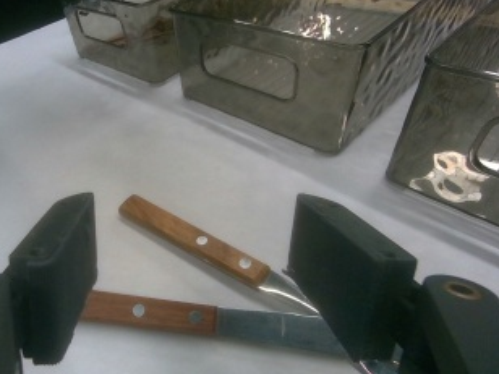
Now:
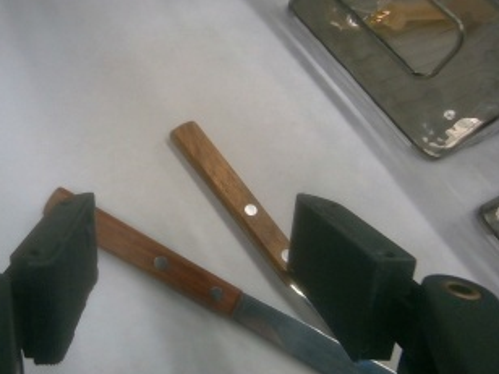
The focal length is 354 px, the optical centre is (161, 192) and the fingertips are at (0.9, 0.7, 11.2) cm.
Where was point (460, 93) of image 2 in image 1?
[321, 98]
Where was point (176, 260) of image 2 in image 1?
[151, 303]
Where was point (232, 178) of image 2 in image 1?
[178, 223]
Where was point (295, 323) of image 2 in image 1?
[273, 314]
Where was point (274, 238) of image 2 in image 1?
[229, 254]
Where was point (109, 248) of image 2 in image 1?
[91, 316]
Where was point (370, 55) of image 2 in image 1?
[253, 103]
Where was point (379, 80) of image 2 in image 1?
[269, 116]
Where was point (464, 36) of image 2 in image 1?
[296, 63]
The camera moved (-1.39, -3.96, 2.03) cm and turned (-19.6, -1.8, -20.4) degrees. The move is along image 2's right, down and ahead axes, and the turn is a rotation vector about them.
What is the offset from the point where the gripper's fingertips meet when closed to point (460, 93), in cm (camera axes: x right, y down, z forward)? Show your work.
Match in image 1: (321, 98)
Lens distortion: small
Corrected for the turn = (321, 98) rotated by (19.6, 1.8, 20.4) degrees = (407, 29)
Shift in y = 29 - 93 = -64 px
Pixels from centre = 29 - 192 = -163 px
Depth = (focal length · move down - pixels from centre · move ahead) / shift = (354 · (-3.96) - (-163) · 2.03) / (-64) = (-1401.84 - (-330.89)) / (-64) = -1070.95 / (-64) = 16.7 cm
Right of the camera ≈ 14.3 cm
Down from the camera ≈ -4.8 cm
Offset = (right, down, depth) - fingertips = (14.3, -4.8, 16.7) - (0.9, 0.7, 11.2) = (13.4, -5.5, 5.5) cm
Would the fingertips close on that exact spot? no
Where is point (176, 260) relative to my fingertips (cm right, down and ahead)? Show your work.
Match in image 1: (151, 303)
Lens distortion: small
Corrected for the turn = (151, 303) rotated by (19.6, 1.8, 20.4) degrees = (147, 173)
Shift in y = 173 - 260 = -87 px
Pixels from centre = 173 - 192 = -19 px
Depth = (focal length · move down - pixels from centre · move ahead) / shift = (354 · (-3.96) - (-19) · 2.03) / (-87) = (-1401.84 - (-38.57)) / (-87) = -1363.27 / (-87) = 15.7 cm
Right of the camera = (x - centre x) · depth / focal length = (176 - 161) · 15.7 / 354 = 0.7 cm
Down from the camera = (y - centre y) · depth / focal length = (260 - 192) · 15.7 / 354 = 3.0 cm
Offset = (right, down, depth) - fingertips = (0.7, 3.0, 15.7) - (0.9, 0.7, 11.2) = (-0.2, 2.3, 4.5) cm
Would the fingertips close on that exact spot? no
